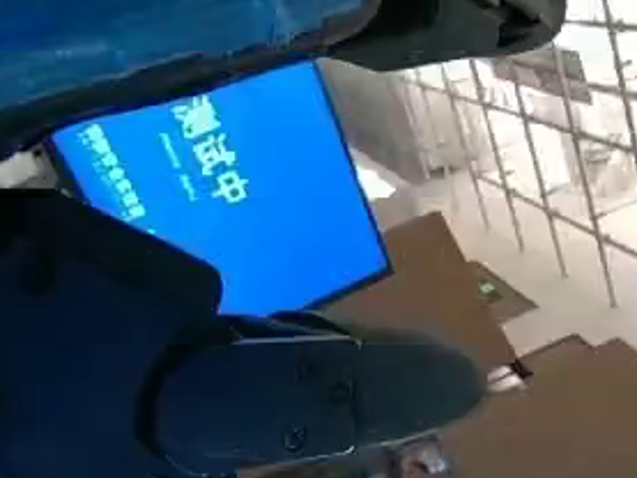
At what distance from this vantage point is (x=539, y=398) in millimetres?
3107

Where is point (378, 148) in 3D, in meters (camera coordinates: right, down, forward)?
(0.328, -0.483, 4.856)

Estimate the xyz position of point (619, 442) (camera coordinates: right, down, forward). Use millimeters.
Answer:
(977, 660, 2833)

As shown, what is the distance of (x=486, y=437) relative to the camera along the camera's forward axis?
118.36 inches

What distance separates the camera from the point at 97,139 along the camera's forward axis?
1.05m

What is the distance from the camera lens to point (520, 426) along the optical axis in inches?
118.29

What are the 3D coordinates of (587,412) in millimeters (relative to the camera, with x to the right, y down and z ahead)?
(918, 592, 2992)

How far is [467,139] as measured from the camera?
4880 millimetres

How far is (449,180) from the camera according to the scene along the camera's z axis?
195.60 inches

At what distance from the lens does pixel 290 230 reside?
114.9 cm

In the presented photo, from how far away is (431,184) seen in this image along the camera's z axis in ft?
16.23

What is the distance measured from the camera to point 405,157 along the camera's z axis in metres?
4.91
